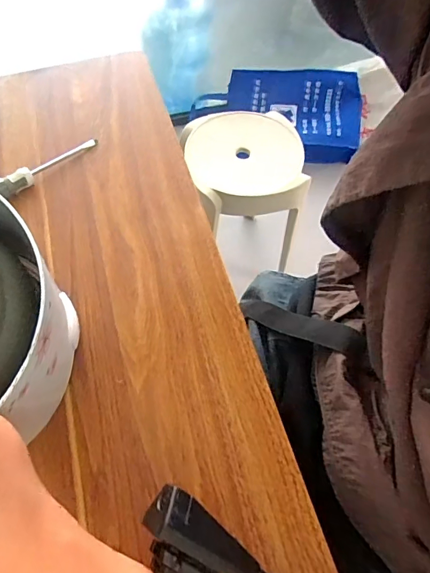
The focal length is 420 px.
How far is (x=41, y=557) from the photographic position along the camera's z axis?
0.207 metres

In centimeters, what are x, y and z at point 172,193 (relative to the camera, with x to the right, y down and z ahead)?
(-5.5, -11.2, 48.0)

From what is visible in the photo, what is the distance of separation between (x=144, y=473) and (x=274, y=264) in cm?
100.7

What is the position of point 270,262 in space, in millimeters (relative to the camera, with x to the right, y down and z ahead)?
(148, -82, 1300)

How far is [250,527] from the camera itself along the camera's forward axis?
34.0 centimetres

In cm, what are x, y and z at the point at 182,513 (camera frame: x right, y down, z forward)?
(-2.3, 13.3, 26.2)

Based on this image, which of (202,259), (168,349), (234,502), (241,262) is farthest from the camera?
(241,262)

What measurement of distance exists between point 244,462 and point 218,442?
2.5cm

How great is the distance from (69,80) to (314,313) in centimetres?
47.3

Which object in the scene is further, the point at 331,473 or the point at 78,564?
the point at 331,473

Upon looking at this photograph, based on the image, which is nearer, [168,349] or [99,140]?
[168,349]

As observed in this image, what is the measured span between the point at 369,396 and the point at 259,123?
0.712 metres

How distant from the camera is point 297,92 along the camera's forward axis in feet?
4.924

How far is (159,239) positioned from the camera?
45.2 cm

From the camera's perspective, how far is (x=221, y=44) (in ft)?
4.682

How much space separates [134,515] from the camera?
0.331 metres

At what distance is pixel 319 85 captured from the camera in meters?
1.492

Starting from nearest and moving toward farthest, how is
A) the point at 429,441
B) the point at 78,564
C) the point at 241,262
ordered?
the point at 78,564
the point at 429,441
the point at 241,262

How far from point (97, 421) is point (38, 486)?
0.140 meters

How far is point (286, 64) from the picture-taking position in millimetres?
1479

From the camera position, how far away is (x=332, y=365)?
0.438 metres

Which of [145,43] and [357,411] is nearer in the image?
[357,411]

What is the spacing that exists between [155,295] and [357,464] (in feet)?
0.752
